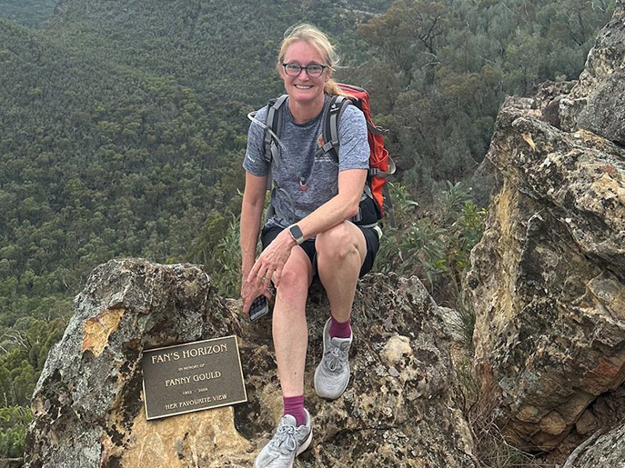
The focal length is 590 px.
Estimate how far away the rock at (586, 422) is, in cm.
361.5
